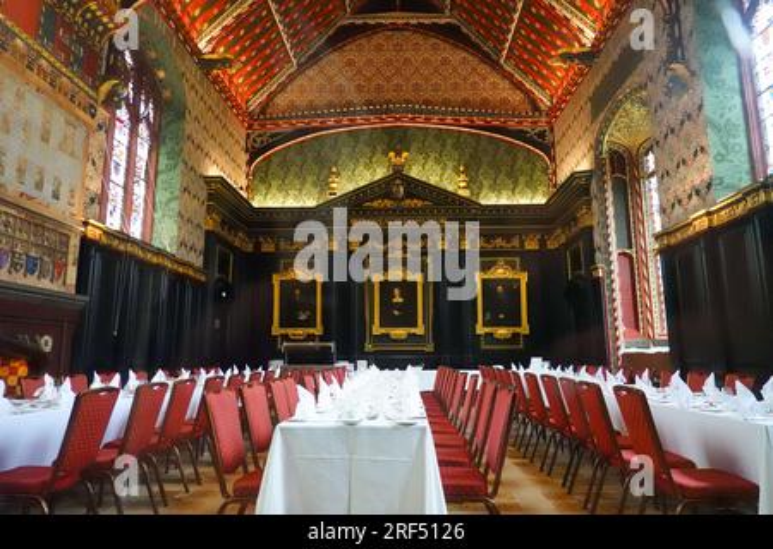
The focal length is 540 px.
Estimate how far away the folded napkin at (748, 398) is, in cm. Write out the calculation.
Endpoints: (735, 382), (763, 413)
Real size ≈ 27.0 cm
Apparent size = √((763 - 735)² + (413 - 382)²) = 42 px
Depth = focal length · real size / apparent size = 540 · 27.0 / 42 = 347.1 cm
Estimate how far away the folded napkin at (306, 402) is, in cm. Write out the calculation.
Endpoints: (300, 385), (297, 418)
Real size ≈ 20.5 cm
Apparent size = √((300 - 297)² + (418 - 385)²) = 33 px
Depth = focal length · real size / apparent size = 540 · 20.5 / 33 = 335.5 cm
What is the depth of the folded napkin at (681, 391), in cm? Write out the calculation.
Endpoints: (670, 377), (690, 406)
Real size ≈ 27.1 cm
Apparent size = √((690 - 670)² + (406 - 377)²) = 35 px
Depth = focal length · real size / apparent size = 540 · 27.1 / 35 = 418.1 cm
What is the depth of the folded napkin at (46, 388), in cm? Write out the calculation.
Endpoints: (52, 377), (39, 400)
Real size ≈ 22.0 cm
Apparent size = √((52 - 39)² + (400 - 377)²) = 26 px
Depth = focal length · real size / apparent size = 540 · 22.0 / 26 = 456.9 cm
